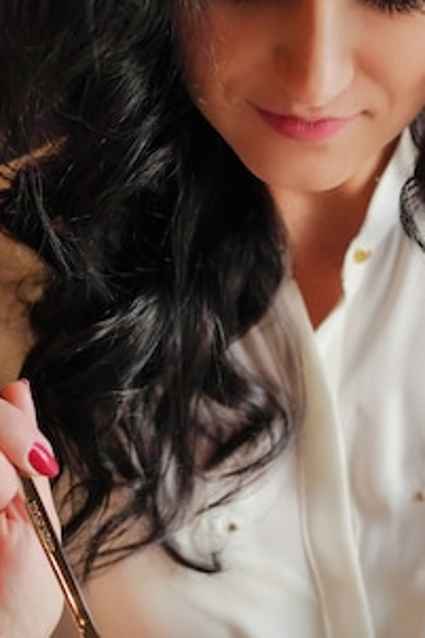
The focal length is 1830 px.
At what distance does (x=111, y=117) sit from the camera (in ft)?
4.33

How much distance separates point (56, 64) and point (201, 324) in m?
0.22

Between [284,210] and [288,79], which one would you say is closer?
[288,79]

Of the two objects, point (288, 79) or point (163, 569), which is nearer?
point (288, 79)

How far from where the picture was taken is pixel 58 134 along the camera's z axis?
4.49 feet

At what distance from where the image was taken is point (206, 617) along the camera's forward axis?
4.52 ft

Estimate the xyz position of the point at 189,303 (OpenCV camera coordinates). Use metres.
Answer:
(-0.02, -0.01, 1.37)

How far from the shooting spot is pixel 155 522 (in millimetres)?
1359

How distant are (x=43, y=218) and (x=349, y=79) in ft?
0.95

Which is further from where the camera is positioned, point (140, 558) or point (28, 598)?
point (140, 558)

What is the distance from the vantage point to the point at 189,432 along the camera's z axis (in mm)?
1369

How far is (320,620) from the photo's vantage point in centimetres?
139

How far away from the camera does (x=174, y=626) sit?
54.3 inches

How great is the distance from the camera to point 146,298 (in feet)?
4.46

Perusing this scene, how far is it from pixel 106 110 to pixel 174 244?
0.12m

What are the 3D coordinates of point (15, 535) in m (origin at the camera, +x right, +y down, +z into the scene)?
(-0.13, 0.14, 1.17)

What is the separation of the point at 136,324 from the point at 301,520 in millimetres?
194

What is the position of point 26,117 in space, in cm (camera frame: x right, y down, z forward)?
(-13, -15, 133)

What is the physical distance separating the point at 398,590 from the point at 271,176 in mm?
362

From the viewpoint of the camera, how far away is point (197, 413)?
1.37m

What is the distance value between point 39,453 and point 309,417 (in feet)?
1.09
